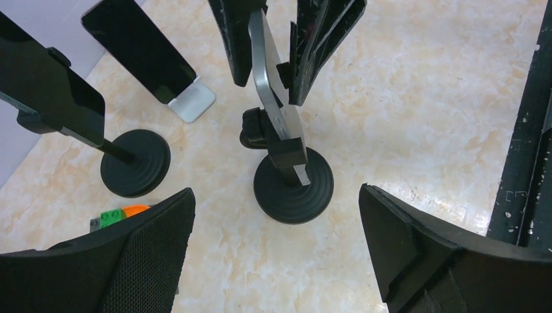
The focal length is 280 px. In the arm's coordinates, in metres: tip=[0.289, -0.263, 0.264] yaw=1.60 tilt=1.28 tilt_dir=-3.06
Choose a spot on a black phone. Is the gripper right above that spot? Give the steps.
Black phone: at (118, 23)
Going straight down, the gripper lands at: (314, 243)
Error right in the image ≈ -0.230 m
Error up in the image ≈ 0.260 m
Image right, in the arm's axes = (cos(yaw), sin(yaw)) = (cos(1.60), sin(1.60)) = (-0.029, 1.000)
Image up, in the arm's axes = (-sin(yaw), cos(yaw)) = (-1.000, -0.029)
Move = error right × image right + error up × image up = -0.230 × (-0.029, 1.000) + 0.260 × (-1.000, -0.029) = (-0.253, -0.238) m
New position = tip + move = (0.289, -0.263) + (-0.253, -0.238) = (0.036, -0.501) m
Length of the move = √((-0.253)² + (-0.238)²) = 0.347 m
Lined up (within 0.02 m)? 0.347 ≥ 0.02, so no
